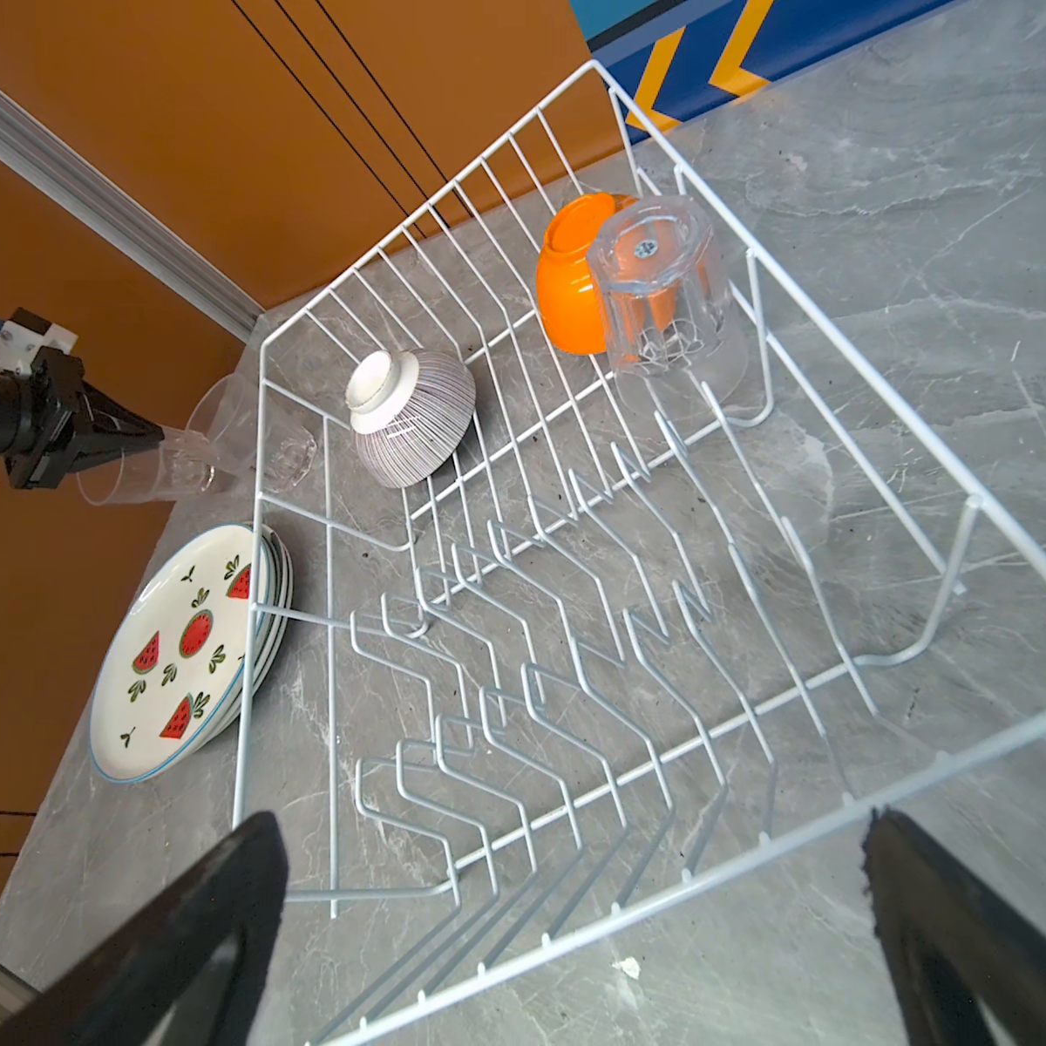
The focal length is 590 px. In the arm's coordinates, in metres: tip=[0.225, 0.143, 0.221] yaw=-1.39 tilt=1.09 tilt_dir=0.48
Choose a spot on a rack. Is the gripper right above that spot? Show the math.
Rack: at (636, 634)
Where the gripper would land: (812, 864)
Gap right in the picture ≈ -0.074 m
Gap up in the picture ≈ 0.110 m
Picture right, in the arm's axes = (cos(yaw), sin(yaw)) = (cos(-1.39), sin(-1.39)) = (0.180, -0.984)
Picture up, in the arm's axes = (-sin(yaw), cos(yaw)) = (0.984, 0.180)
Move = gap right × picture right + gap up × picture up = -0.074 × (0.180, -0.984) + 0.110 × (0.984, 0.180) = (0.095, 0.093) m
New position = tip + move = (0.225, 0.143) + (0.095, 0.093) = (0.320, 0.236) m
Length of the move = √(0.095² + 0.093²) = 0.133 m
Lined up (within 0.02 m)? 0.133 ≥ 0.02, so no
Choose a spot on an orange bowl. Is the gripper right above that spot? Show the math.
Orange bowl: at (567, 299)
Where the gripper would land: (812, 864)
Gap right in the picture ≈ -0.082 m
Gap up in the picture ≈ 0.314 m
Picture right, in the arm's axes = (cos(yaw), sin(yaw)) = (cos(-1.39), sin(-1.39)) = (0.180, -0.984)
Picture up, in the arm's axes = (-sin(yaw), cos(yaw)) = (0.984, 0.180)
Move = gap right × picture right + gap up × picture up = -0.082 × (0.180, -0.984) + 0.314 × (0.984, 0.180) = (0.294, 0.137) m
New position = tip + move = (0.225, 0.143) + (0.294, 0.137) = (0.519, 0.280) m
Length of the move = √(0.294² + 0.137²) = 0.324 m
Lined up (within 0.02 m)? 0.324 ≥ 0.02, so no
